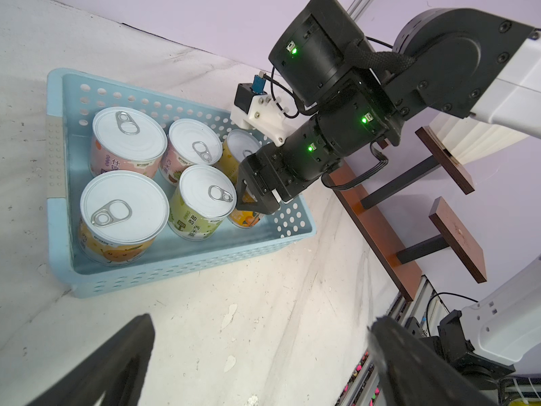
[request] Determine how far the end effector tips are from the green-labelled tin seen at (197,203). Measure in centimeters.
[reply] Approx. 19.7 centimeters.
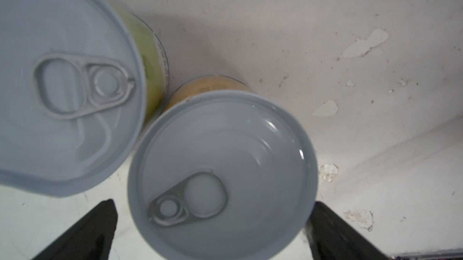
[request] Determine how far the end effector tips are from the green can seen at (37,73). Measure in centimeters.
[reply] Approx. 8.8 centimeters.
